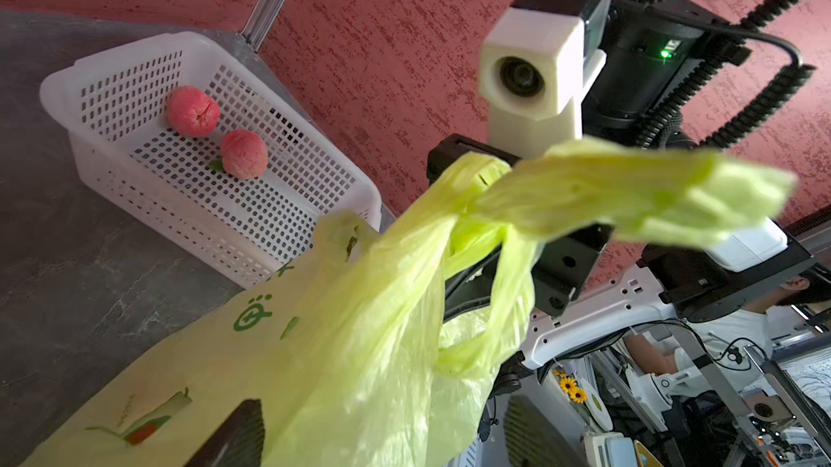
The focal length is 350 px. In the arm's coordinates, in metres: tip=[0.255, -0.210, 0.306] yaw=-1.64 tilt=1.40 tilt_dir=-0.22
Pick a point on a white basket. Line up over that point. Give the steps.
White basket: pixel (110, 57)
Where the gripper would land: below the image
Offset right in the image ≈ -0.203 m
Offset up in the image ≈ 0.320 m
Image right, in the arm's axes = (cos(yaw), sin(yaw)) = (cos(-1.64), sin(-1.64)) = (-0.069, -0.998)
Image up, in the arm's axes = (-sin(yaw), cos(yaw)) = (0.998, -0.069)
Move = offset right × image right + offset up × image up = -0.203 × (-0.069, -0.998) + 0.320 × (0.998, -0.069) = (0.333, 0.181) m
Goal = tip + move = (0.255, -0.210) + (0.333, 0.181) = (0.588, -0.029) m
Length of the move = √(0.333² + 0.181²) = 0.379 m
Already lined up (within 0.02 m)? 0.379 ≥ 0.02, so no
